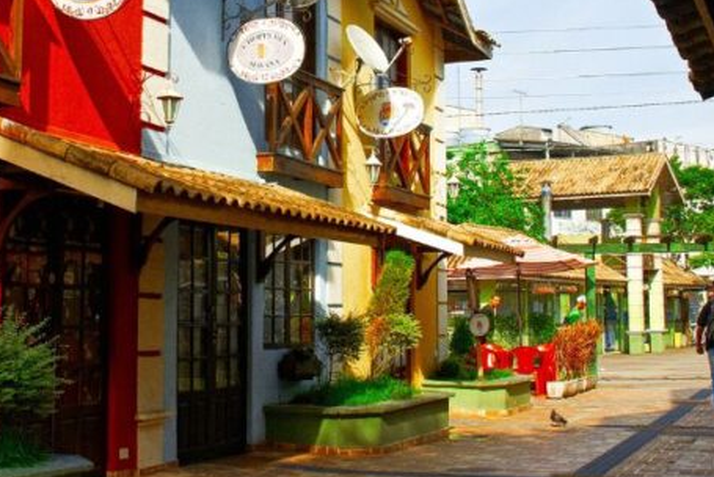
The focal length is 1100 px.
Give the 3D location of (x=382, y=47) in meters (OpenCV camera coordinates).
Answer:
(0.35, -2.78, 16.03)

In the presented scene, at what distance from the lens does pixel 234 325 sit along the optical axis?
39.2 ft

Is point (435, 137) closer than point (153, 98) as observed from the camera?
No

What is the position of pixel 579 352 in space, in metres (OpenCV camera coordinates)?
(4.30, 2.20, 21.95)

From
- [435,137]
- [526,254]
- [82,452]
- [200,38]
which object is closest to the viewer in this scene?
[82,452]

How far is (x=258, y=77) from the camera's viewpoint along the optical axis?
1123cm

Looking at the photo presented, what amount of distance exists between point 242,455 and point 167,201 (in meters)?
4.50

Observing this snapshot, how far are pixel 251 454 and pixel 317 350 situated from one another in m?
2.07

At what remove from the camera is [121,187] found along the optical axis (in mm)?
7638

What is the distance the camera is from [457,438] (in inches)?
543

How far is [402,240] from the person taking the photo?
47.5 feet

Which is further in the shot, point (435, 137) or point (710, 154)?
point (710, 154)

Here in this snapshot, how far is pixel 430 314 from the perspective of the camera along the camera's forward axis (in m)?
17.2

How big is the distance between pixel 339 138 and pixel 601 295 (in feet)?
85.1

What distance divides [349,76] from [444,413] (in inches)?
178

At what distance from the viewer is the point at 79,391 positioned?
942 centimetres

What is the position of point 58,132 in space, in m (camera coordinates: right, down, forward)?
(-2.49, -0.88, 8.99)

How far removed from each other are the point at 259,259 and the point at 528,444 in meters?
3.82

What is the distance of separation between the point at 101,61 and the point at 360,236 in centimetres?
364

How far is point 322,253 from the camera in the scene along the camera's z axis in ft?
45.7

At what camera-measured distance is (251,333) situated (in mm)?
12104

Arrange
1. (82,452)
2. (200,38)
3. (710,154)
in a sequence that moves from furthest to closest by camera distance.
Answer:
(710,154) > (200,38) > (82,452)
